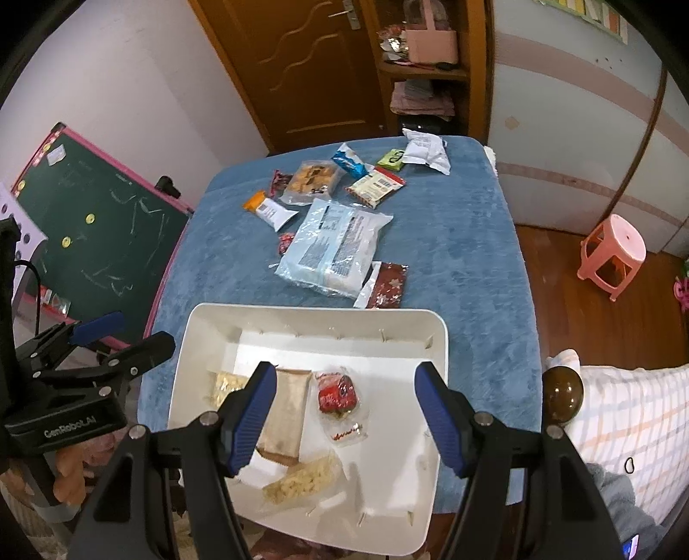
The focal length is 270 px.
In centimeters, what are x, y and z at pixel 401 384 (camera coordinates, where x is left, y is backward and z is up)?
(-6.6, -29.6, -10.5)

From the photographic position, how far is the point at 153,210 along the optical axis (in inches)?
25.52

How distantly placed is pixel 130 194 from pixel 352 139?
1.352m

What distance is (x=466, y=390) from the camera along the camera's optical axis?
274 mm

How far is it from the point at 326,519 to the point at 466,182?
54.1 centimetres

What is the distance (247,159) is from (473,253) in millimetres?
1589

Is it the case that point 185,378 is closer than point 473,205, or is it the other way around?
point 185,378

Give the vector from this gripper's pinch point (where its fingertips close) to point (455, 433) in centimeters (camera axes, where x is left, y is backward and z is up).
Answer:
(-3.5, 5.7, -0.8)

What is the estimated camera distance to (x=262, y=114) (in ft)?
4.457

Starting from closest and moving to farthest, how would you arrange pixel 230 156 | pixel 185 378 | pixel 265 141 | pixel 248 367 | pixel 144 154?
pixel 185 378
pixel 248 367
pixel 144 154
pixel 230 156
pixel 265 141

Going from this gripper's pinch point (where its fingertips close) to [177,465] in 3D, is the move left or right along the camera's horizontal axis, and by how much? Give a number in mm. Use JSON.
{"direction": "left", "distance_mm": 55}

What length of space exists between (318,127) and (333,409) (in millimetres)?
1681

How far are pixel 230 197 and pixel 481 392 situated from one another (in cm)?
60.5

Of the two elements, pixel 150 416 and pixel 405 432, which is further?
pixel 150 416

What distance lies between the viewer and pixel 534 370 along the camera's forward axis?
0.258 m

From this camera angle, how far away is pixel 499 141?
70.5 cm

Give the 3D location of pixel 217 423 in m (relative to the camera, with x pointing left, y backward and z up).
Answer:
(0.042, -0.072, -0.042)

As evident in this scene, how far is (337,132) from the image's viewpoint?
144.8cm

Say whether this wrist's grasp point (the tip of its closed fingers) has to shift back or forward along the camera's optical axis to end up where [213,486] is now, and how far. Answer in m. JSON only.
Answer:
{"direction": "back", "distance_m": 0.083}

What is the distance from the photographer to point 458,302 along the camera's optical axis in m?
0.320

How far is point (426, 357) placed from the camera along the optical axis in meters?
0.299

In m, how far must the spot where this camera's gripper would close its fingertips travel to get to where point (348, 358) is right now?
0.199

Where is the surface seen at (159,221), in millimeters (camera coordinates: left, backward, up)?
(600, -671, 244)

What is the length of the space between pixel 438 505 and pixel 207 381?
1.142 feet

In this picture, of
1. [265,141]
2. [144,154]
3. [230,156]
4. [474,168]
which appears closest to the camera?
[474,168]

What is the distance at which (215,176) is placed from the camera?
1.955ft

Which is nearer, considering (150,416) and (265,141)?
(150,416)
